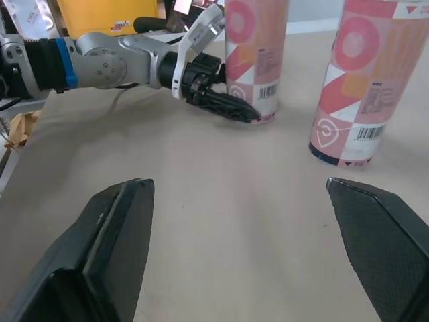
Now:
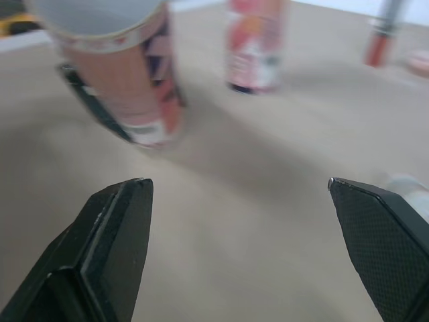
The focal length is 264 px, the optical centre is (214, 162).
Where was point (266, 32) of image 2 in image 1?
[372, 100]
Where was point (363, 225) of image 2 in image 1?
on the gripper
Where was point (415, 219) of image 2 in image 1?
on the gripper
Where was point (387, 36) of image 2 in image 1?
out of view
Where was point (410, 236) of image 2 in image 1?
on the gripper
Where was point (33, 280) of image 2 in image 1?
on the gripper
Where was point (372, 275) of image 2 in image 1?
on the gripper
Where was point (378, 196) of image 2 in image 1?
on the gripper
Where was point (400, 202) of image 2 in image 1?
on the gripper
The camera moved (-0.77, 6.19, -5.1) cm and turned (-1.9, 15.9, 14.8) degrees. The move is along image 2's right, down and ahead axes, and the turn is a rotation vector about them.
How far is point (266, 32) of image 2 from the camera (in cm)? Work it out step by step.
Match in image 1: (372, 100)
Lens distortion: small
Without the rotation = (372, 100) rotated by (1.9, -15.9, -14.8) degrees = (267, 72)
Disparity in y = 72 − 32 = 40 px
Pixels from centre = 72 − 162 = -90 px
Depth = (focal length × move down − pixels from centre × move ahead) ÷ disparity = (264 × 6.19 − (-90) × (-5.1)) ÷ 40 = (1634.16 − 459) ÷ 40 = 1175.16 ÷ 40 = 29.4 cm
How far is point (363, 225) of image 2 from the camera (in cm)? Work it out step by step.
Match in image 1: it moves with the camera, so can't triangulate
Depth by eye ≈ 7.9 cm
